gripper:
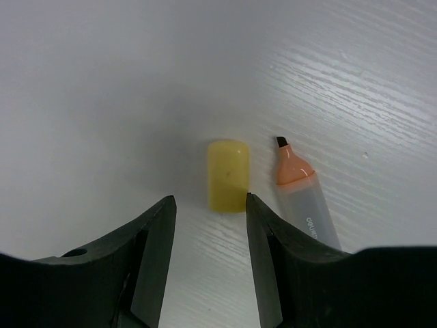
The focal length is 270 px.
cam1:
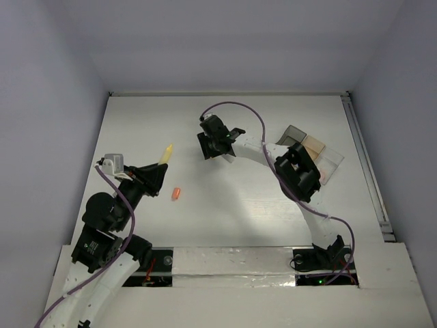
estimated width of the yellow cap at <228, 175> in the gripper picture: 0.9 in
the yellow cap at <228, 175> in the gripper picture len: 1.7 in
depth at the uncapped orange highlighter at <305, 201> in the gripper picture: 6.3 in
